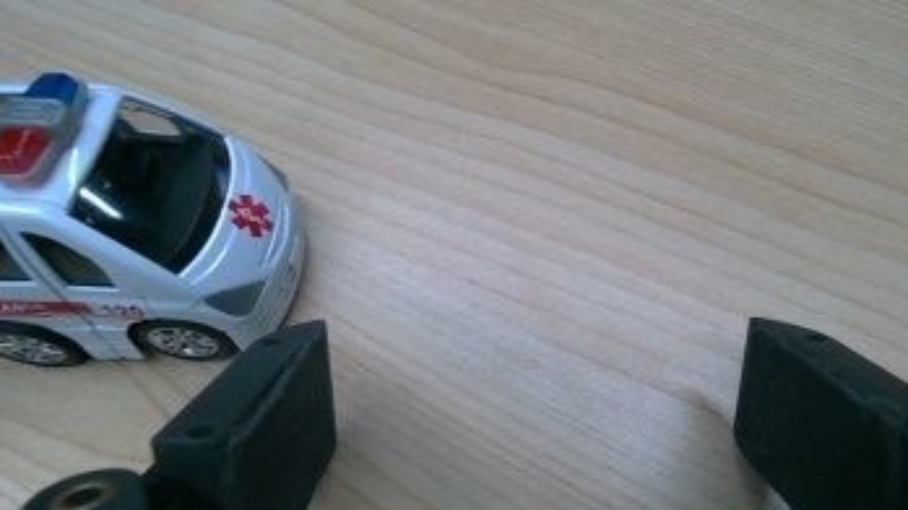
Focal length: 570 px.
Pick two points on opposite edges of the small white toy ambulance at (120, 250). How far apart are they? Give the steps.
True size ≈ 5.0 cm
Endpoints: (120, 89), (120, 357)
Apparent size = 357 - 89 = 268 px
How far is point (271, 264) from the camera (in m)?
0.109
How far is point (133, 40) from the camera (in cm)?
16.1
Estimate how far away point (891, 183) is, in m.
0.137
